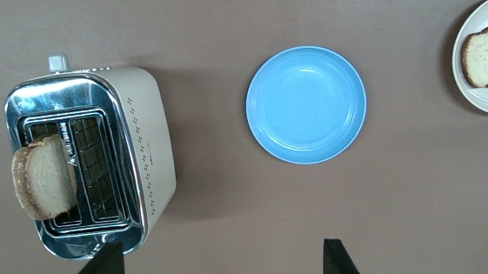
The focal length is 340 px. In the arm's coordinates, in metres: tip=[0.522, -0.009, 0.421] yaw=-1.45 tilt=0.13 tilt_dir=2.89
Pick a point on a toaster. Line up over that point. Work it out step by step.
Toaster: pixel (144, 150)
Where the gripper would land: (253, 104)
Error right in the image ≈ -0.145 m
Error up in the image ≈ -0.042 m
Image right, in the arm's axes = (cos(yaw), sin(yaw)) = (cos(-1.45), sin(-1.45)) = (0.121, -0.993)
Image up, in the arm's axes = (-sin(yaw), cos(yaw)) = (0.993, 0.121)
Move = error right · image right + error up · image up = -0.145 · (0.121, -0.993) + (-0.042) · (0.993, 0.121) = (-0.059, 0.139) m
New position = tip + move = (0.522, -0.009) + (-0.059, 0.139) = (0.463, 0.130) m
Length of the move = √((-0.059)² + 0.139²) = 0.151 m
Lined up before the move (within 0.02 m)? 0.151 ≥ 0.02, so no
